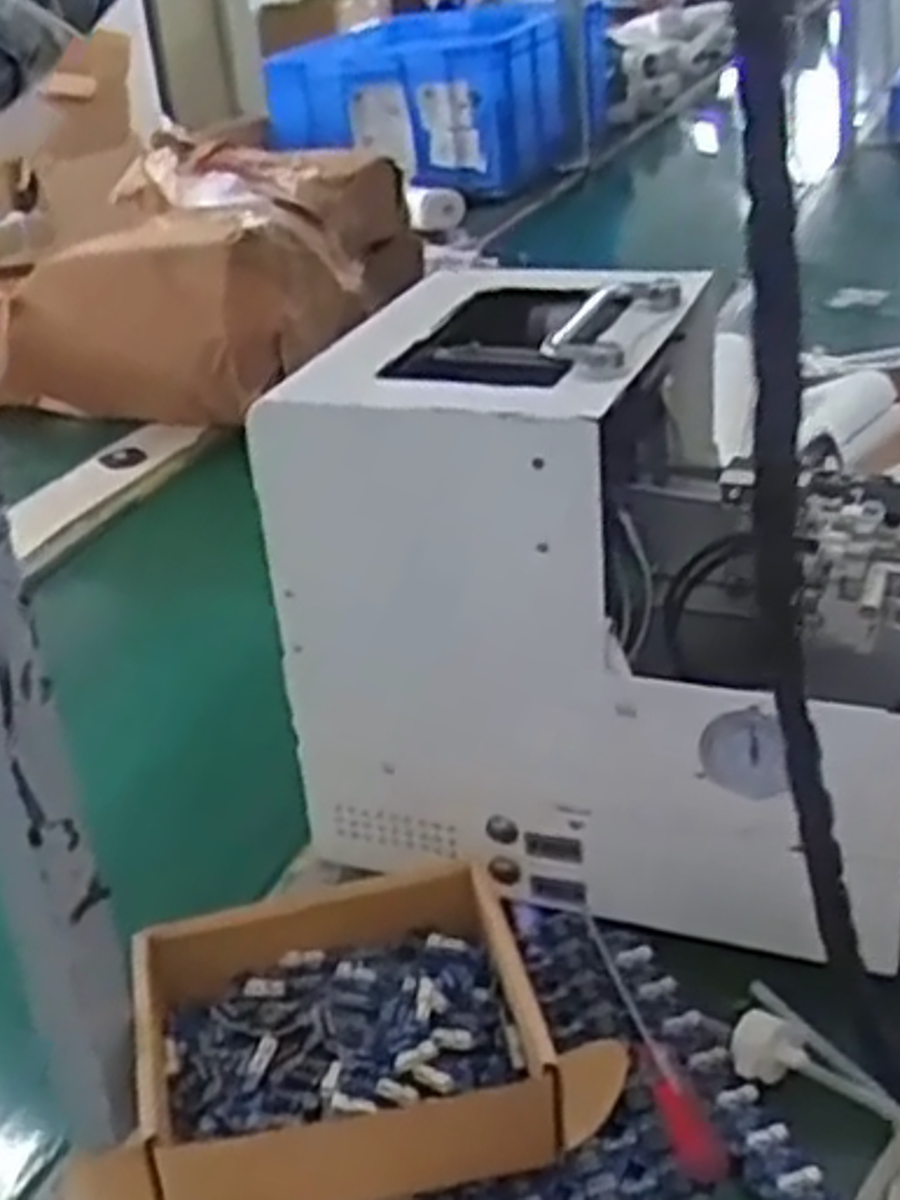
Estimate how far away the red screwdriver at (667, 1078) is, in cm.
62.0
